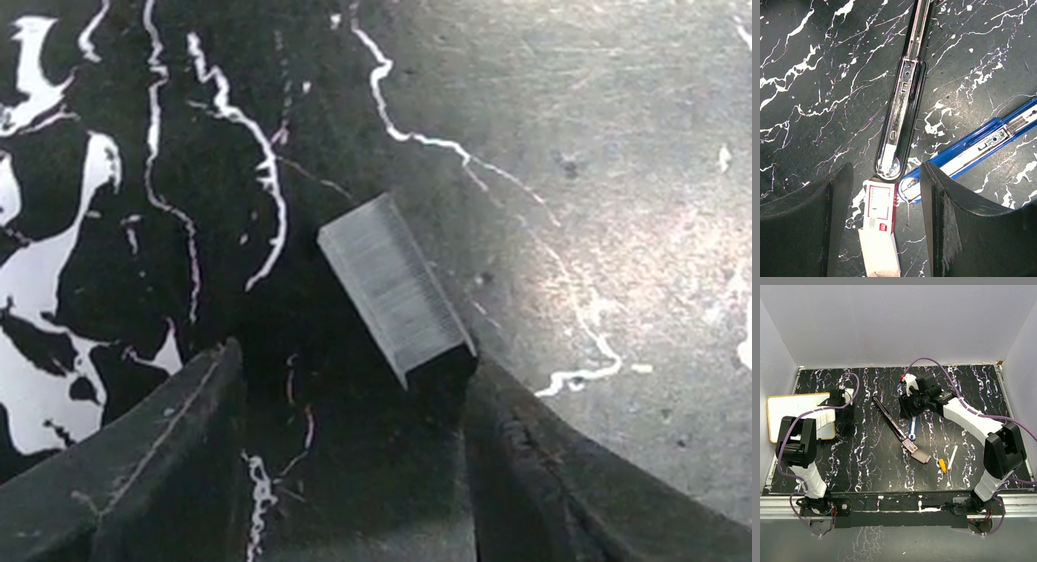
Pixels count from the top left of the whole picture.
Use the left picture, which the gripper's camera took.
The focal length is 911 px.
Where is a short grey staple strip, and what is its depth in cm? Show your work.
Pixel: (399, 290)
Edges: (350, 211), (431, 356)
Apparent span = √((431 - 350)² + (356 - 211)²) = 166 px
Real span ≈ 2.8 cm
Depth = focal length · real span / apparent span = 911 · 2.8 / 166 = 15.4 cm
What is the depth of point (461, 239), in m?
0.145
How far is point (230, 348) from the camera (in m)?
0.146
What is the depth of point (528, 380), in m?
0.152
